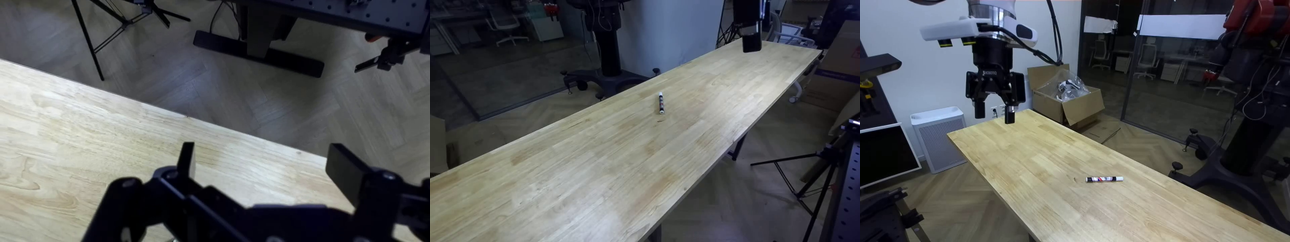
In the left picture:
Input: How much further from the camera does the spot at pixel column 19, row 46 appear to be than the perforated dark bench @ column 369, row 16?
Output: 0.95 metres
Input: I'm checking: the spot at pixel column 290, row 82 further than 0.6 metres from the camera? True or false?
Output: true
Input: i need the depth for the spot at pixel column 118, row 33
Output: 1.31 metres
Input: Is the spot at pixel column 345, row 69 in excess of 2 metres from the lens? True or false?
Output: false
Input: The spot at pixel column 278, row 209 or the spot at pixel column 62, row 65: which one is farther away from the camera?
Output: the spot at pixel column 62, row 65
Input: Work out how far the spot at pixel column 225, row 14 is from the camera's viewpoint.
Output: 1.27 metres
